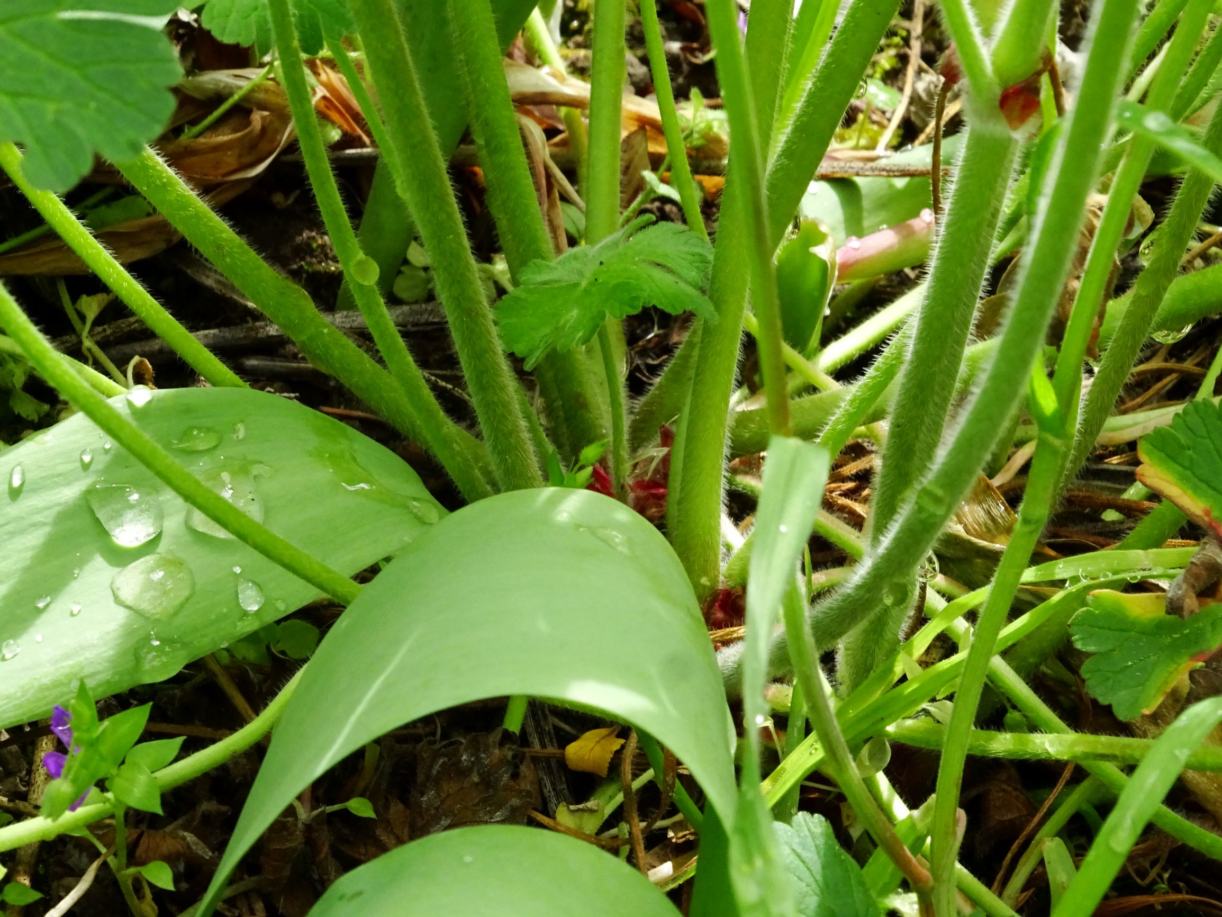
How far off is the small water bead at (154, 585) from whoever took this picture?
15.7 cm

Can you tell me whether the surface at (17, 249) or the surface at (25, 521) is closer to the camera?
the surface at (25, 521)

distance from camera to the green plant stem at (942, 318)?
14.5 cm

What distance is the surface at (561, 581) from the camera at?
13.2 cm

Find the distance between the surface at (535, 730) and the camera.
18.2 cm

